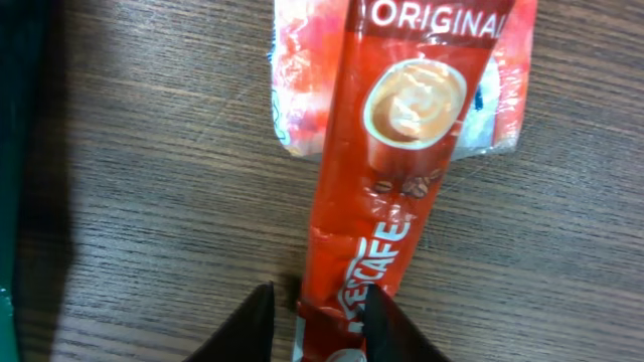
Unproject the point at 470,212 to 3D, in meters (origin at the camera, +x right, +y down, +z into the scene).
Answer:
(0.046, 0.010, 0.098)

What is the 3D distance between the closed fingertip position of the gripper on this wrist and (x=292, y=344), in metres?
0.02

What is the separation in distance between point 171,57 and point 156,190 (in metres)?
0.04

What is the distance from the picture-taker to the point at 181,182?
3.71 inches

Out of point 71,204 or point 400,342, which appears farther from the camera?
point 71,204

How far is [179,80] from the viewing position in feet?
0.29

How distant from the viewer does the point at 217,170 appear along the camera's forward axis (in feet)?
0.31

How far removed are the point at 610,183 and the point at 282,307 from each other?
107 millimetres

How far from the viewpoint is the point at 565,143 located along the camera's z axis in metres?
0.09

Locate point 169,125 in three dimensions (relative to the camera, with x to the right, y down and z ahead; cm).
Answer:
(-4.2, -1.5, 9.1)

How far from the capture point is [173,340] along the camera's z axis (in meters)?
0.10

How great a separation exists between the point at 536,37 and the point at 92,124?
0.12m

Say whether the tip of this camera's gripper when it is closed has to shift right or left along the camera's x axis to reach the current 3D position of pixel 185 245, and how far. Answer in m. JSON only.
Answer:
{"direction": "left", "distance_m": 0.040}

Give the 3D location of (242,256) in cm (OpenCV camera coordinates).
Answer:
(-2.3, 2.3, 9.9)

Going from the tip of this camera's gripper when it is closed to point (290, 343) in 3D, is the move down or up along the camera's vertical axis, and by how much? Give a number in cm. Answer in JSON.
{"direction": "down", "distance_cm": 1.9}

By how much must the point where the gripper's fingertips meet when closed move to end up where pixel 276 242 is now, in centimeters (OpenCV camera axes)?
(-1.3, -1.6, 0.4)

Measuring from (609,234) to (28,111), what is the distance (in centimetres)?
17.0

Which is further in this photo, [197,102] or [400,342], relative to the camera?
[197,102]

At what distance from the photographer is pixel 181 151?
9.2 centimetres

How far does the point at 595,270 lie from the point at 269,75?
0.12 metres

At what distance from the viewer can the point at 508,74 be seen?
0.07 m

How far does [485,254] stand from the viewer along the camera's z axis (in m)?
0.10

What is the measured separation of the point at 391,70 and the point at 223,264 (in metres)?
0.08

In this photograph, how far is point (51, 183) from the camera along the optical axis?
0.306 feet
